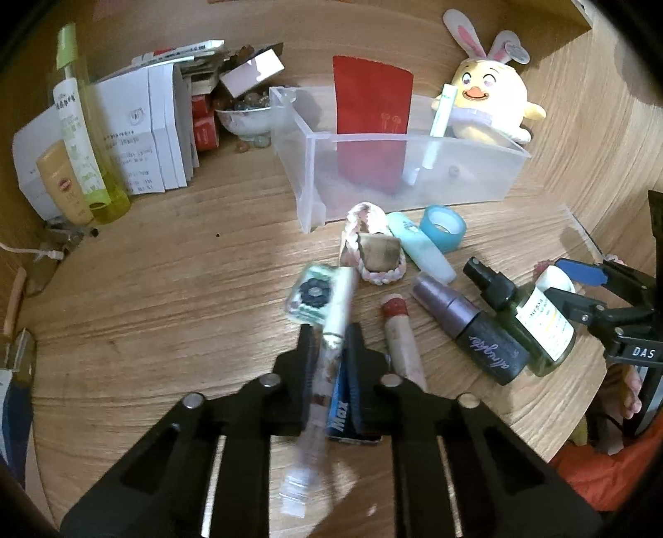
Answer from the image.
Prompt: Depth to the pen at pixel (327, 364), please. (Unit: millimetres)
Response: It's 106 mm away.

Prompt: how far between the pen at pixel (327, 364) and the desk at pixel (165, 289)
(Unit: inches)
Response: Somewhere around 4.8 in.

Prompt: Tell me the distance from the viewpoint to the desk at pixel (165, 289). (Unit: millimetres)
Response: Roughly 147 mm from the viewpoint.

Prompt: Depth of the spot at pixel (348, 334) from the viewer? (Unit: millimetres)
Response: I'd estimate 110 mm.

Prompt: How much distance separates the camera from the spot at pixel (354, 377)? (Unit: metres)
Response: 0.083 m.

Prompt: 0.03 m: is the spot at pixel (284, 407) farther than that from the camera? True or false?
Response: True.

